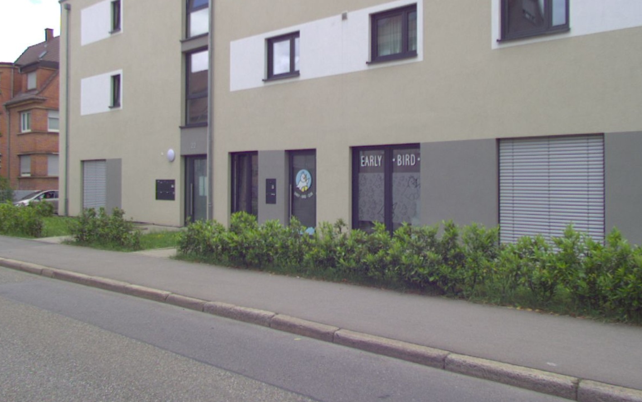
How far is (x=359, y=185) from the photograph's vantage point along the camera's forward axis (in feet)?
46.6

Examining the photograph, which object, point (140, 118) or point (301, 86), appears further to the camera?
point (140, 118)

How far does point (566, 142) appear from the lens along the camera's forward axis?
10.9 meters

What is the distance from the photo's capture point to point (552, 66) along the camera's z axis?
10.9m

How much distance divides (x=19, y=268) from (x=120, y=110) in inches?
450

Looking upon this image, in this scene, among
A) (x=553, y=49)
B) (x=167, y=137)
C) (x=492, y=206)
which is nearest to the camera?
(x=553, y=49)

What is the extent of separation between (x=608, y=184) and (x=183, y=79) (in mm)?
13435

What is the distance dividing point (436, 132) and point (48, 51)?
128 feet

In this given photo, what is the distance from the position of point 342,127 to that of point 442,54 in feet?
10.1

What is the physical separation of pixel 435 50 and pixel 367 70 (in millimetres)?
1872

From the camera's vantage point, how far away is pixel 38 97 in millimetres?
34917

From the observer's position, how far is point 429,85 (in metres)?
12.6

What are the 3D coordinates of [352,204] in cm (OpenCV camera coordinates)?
(79, 7, 1419)

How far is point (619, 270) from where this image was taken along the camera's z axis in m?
6.06

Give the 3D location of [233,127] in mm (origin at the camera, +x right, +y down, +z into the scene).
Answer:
(-2663, -2180, 16782)

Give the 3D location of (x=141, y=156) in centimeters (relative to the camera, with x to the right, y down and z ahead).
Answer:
(-657, -159, 2003)

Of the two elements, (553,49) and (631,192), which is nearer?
(631,192)

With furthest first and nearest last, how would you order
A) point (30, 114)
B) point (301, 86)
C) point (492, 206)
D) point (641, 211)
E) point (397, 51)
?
1. point (30, 114)
2. point (301, 86)
3. point (397, 51)
4. point (492, 206)
5. point (641, 211)

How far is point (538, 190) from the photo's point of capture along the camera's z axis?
37.0 ft

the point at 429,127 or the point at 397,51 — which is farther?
the point at 397,51

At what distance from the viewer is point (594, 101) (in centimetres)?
1046

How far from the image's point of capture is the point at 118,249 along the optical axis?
12.3 metres

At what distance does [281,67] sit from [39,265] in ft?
33.4
